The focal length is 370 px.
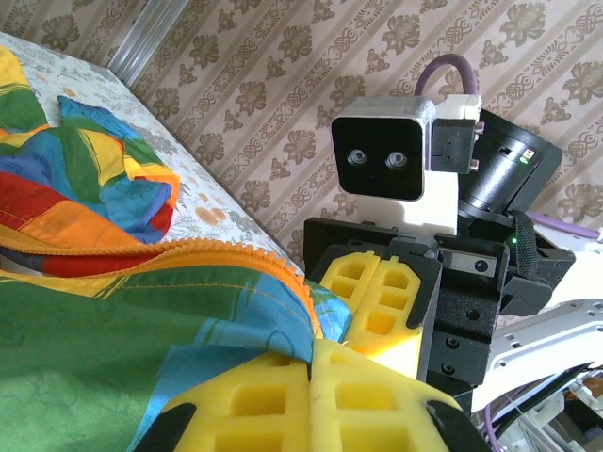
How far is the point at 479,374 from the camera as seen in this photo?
172 millimetres

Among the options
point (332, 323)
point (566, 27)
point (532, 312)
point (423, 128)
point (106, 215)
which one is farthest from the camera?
point (566, 27)

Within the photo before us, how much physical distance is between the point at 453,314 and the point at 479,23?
621mm

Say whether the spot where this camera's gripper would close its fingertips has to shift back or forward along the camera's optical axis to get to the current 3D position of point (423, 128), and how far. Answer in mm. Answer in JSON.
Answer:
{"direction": "forward", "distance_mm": 50}

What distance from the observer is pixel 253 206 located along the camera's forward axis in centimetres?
76.2

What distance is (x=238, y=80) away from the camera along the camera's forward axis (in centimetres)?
73.2

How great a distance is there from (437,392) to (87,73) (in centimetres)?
77.2

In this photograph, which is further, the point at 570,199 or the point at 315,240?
the point at 570,199

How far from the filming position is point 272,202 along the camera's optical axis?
2.461ft

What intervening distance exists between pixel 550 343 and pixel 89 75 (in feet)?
2.601

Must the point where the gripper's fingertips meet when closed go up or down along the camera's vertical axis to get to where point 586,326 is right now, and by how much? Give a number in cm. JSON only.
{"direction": "down", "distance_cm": 6.9}

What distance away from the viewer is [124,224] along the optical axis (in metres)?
0.397

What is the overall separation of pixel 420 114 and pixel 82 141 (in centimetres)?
35.4

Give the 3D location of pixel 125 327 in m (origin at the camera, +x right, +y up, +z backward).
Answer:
(-0.046, -0.026, -0.094)

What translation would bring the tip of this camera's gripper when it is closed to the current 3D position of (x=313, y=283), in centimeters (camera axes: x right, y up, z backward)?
(0.1, 1.3, -4.3)

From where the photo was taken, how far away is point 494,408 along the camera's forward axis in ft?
2.070

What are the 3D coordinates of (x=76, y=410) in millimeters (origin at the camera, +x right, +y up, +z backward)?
(-54, -44, -86)

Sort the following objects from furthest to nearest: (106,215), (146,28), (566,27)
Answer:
1. (146,28)
2. (566,27)
3. (106,215)

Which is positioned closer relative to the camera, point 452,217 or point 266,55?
point 452,217

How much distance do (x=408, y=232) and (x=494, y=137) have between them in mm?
84

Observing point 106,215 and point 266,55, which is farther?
point 266,55

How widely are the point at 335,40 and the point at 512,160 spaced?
1.811ft

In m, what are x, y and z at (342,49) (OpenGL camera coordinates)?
(0.069, 0.326, -0.672)

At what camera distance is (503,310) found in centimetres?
25.7

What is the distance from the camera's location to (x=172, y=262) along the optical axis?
0.106 meters

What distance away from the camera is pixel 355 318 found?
0.136m

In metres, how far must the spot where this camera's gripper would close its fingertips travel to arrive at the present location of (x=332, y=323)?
0.030
